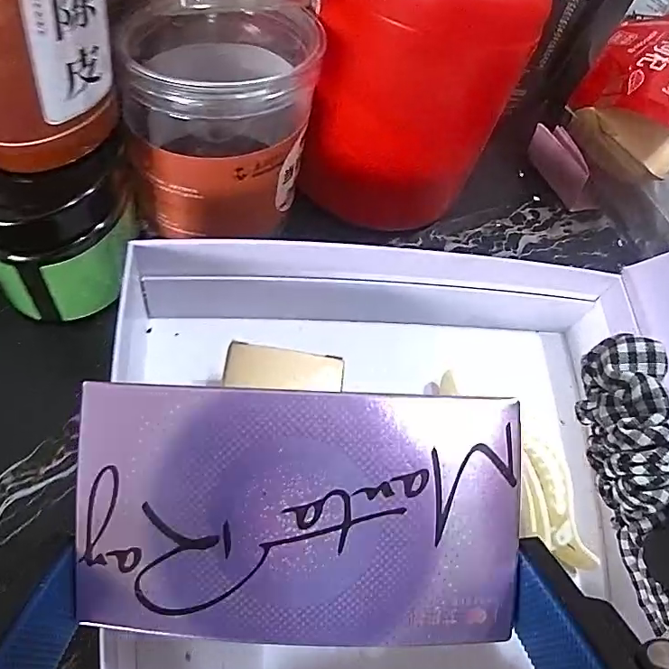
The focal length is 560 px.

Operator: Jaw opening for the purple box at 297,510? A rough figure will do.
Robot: About 0.05 m.
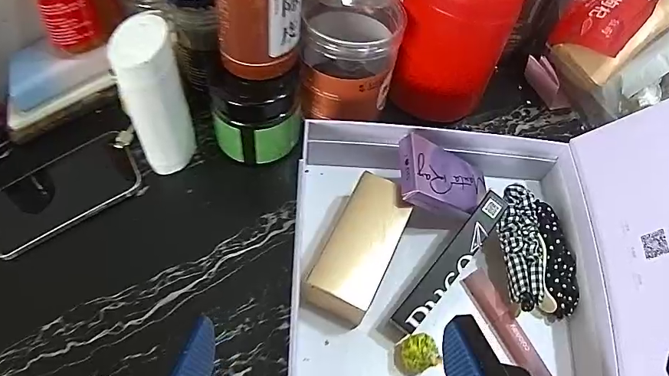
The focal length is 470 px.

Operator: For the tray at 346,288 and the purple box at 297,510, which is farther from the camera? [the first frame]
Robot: The tray.
